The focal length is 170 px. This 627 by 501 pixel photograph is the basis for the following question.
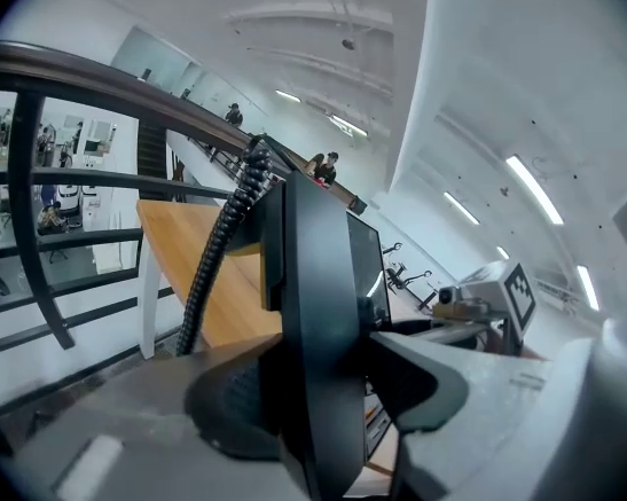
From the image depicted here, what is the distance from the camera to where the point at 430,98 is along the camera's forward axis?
1.384 m

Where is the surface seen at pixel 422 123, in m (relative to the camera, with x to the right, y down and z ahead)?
(1.627, -1.924, 1.959)

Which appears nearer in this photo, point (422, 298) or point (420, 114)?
point (420, 114)

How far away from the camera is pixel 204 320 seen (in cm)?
23.3

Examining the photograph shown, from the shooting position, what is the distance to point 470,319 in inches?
4.59

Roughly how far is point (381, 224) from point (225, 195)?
509.3 cm

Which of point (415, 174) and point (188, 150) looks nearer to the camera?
point (188, 150)

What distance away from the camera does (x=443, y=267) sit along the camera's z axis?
449.5 centimetres

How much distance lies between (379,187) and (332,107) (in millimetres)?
2856

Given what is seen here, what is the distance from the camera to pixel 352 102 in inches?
140.76

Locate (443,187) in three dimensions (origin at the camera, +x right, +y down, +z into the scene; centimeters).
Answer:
(371.0, -180.5, 405.5)

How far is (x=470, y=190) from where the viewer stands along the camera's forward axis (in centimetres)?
332.9

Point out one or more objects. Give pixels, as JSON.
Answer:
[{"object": "coiled cord", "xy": [218, 252]}]

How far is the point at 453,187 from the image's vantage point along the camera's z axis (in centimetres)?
383.5

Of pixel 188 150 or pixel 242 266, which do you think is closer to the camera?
pixel 242 266

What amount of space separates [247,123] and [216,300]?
320.44 inches

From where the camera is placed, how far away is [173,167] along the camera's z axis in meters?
3.528

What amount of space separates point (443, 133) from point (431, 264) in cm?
363.0
